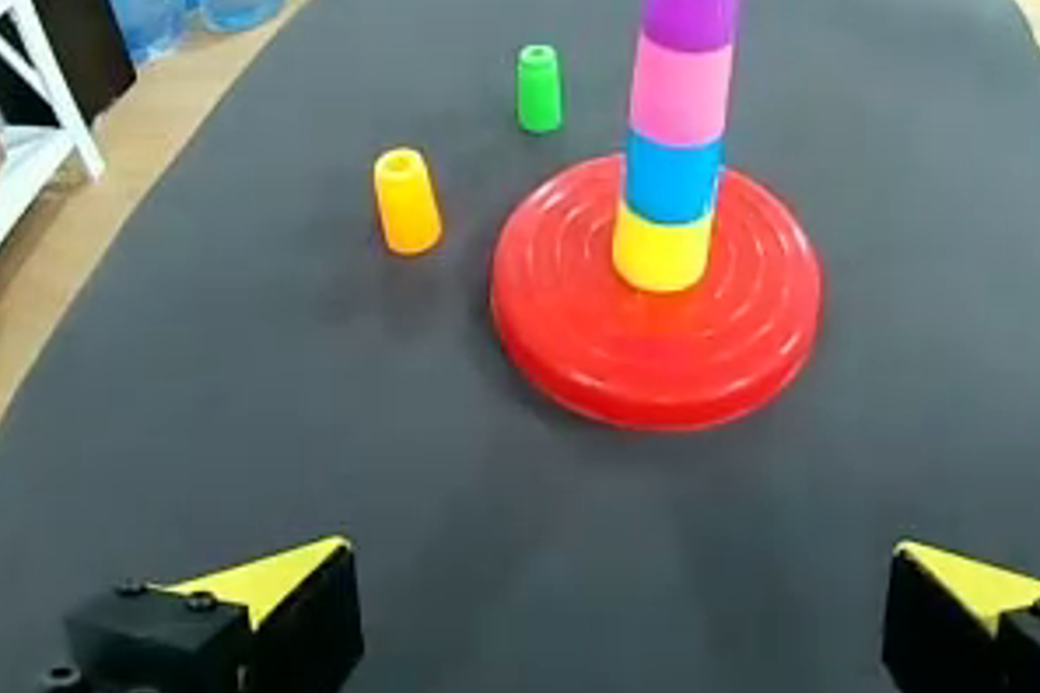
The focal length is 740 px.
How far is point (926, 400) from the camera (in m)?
0.354
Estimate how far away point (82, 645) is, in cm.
6.0
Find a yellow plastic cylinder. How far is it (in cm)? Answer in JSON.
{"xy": [400, 173], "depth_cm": 37.1}
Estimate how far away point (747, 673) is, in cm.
26.7
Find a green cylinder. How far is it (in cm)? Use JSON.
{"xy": [534, 68], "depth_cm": 44.1}
